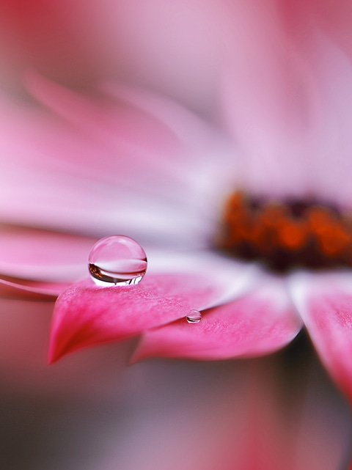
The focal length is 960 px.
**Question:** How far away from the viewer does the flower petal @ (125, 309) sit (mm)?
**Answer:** 76

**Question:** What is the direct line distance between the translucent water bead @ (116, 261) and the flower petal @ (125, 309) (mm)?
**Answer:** 11

